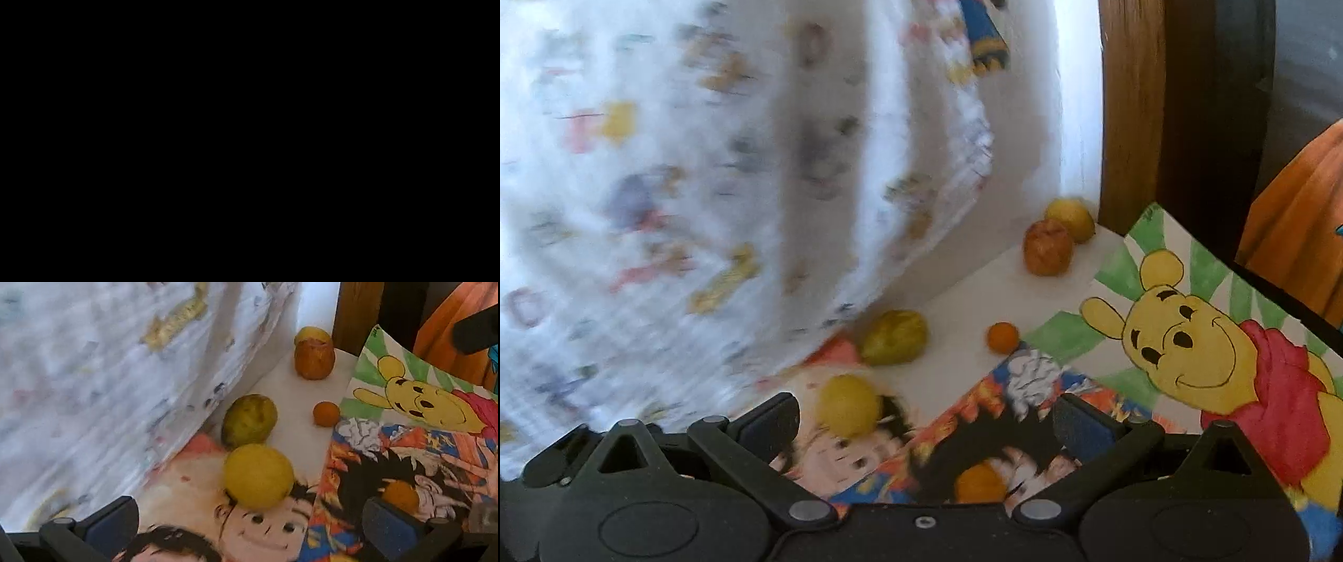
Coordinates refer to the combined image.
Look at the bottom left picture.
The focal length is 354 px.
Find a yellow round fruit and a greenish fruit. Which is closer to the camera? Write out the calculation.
Yellow round fruit: at (260, 477), depth ≈ 28.1 cm
Greenish fruit: at (249, 420), depth ≈ 35.4 cm
Compare the depths: 28.1 < 35.4
Closer: yellow round fruit
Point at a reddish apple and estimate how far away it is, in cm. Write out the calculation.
Pixel: (313, 359)
Edges: (294, 358), (335, 358)
Size in pixels = 335 - 294 = 41 px
True size ≈ 6.2 cm
Distance from the camera = focal length * true size / size in pixels = 354 * 6.2 / 41 = 53.5 cm
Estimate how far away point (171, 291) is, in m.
0.20
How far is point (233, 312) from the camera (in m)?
0.33
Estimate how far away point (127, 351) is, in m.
0.18
